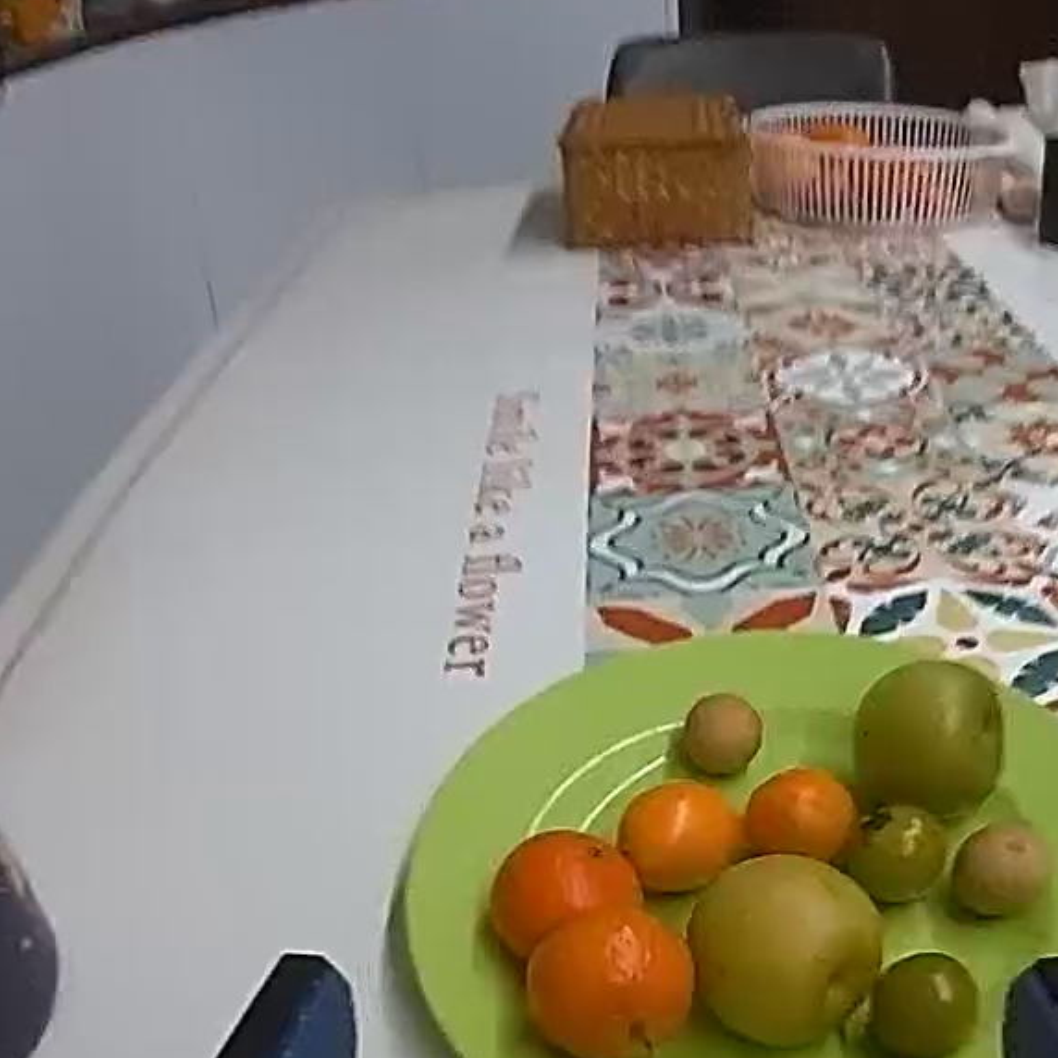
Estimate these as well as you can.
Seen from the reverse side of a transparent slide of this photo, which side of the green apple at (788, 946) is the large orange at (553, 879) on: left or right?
Right
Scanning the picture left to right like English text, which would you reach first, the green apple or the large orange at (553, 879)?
The large orange
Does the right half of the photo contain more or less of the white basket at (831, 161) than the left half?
More
